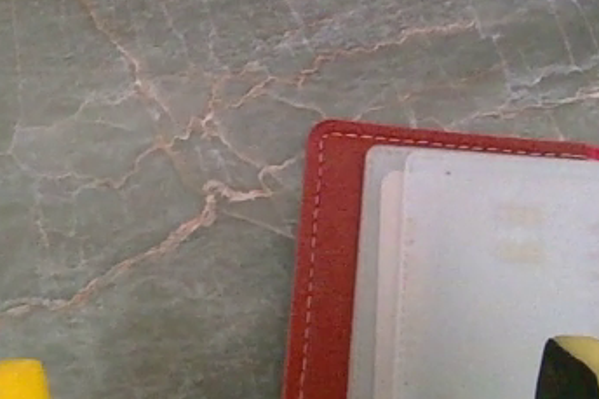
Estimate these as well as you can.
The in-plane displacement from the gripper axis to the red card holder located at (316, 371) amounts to 1 cm right and 3 cm down.
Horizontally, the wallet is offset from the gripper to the right.
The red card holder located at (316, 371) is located 5 cm from the end effector's fingertips.
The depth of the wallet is 13 cm.
